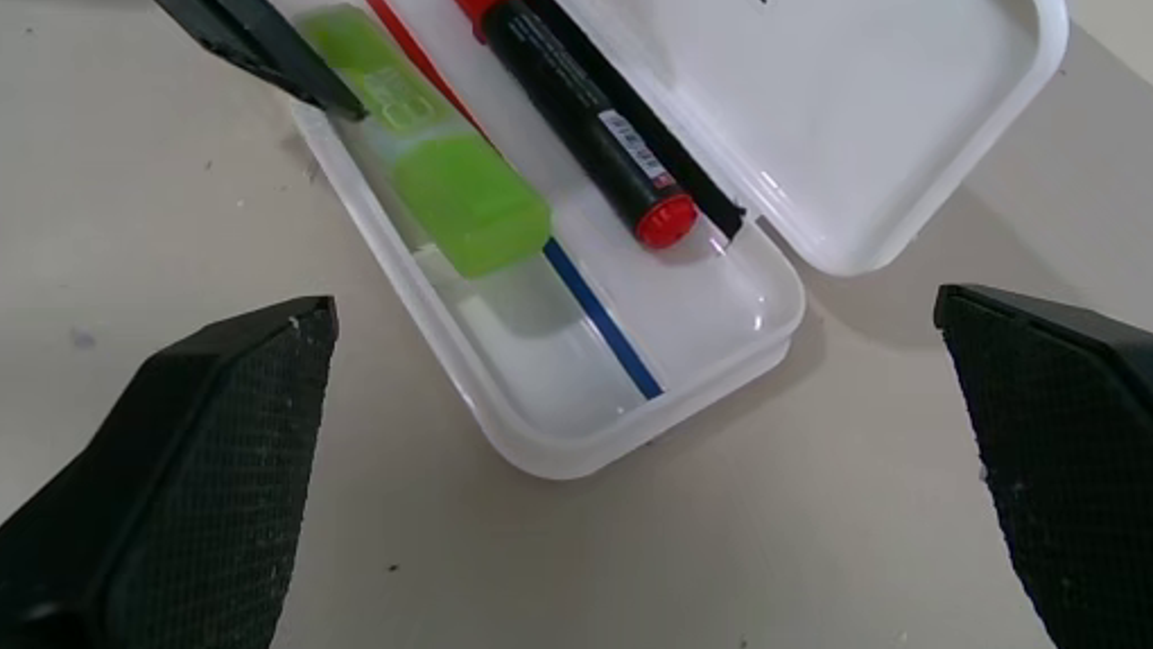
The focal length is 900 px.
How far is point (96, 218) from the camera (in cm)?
22.9
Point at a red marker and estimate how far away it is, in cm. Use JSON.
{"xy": [638, 186], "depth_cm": 23.1}
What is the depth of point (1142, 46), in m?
0.315
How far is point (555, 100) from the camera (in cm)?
24.9
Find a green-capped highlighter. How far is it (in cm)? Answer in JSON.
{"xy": [487, 220], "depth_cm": 21.1}
